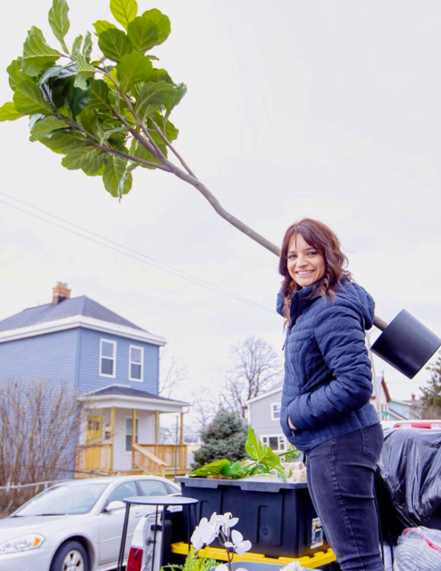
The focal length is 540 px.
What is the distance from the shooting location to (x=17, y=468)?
12460mm

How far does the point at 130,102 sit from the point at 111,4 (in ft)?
1.13

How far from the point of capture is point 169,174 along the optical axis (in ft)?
7.22

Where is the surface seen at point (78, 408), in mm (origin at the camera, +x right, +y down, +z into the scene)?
(-3857, 3329, 14494)

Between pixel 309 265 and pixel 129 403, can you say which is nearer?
pixel 309 265

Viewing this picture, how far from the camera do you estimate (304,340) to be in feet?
5.82

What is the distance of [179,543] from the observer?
267 centimetres

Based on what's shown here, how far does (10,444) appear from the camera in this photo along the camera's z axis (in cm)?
1266

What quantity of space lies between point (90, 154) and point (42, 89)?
1.06ft

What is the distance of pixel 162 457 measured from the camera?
19844 millimetres

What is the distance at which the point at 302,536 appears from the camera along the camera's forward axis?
235cm

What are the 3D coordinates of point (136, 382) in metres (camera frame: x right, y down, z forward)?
(-3.52, 4.05, 22.39)

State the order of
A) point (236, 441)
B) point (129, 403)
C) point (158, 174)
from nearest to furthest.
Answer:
point (158, 174) → point (236, 441) → point (129, 403)

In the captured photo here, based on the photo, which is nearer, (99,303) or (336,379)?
(336,379)

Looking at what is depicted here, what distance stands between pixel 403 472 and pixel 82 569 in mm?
5348

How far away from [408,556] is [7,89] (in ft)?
7.95

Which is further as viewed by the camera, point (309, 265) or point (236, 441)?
point (236, 441)

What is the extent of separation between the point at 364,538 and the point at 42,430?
12.8 meters

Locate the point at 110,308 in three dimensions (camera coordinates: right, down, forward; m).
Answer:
(-4.94, 1.05, 23.97)

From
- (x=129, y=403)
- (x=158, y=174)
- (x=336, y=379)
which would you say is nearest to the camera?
(x=336, y=379)

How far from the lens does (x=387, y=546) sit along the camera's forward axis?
2.33 meters

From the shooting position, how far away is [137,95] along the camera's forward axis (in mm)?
2083

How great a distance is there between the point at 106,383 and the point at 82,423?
590 cm
